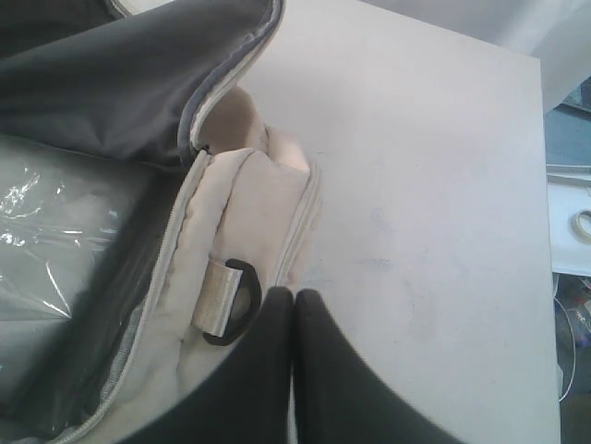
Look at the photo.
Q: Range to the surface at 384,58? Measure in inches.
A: 23.5 inches
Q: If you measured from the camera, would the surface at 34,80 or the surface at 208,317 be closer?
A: The surface at 208,317
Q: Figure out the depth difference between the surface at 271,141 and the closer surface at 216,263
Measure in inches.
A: 4.0 inches
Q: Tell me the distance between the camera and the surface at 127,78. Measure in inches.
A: 13.3 inches
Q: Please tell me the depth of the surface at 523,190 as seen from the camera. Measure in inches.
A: 21.4 inches
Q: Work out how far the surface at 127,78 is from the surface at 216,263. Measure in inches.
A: 6.5 inches
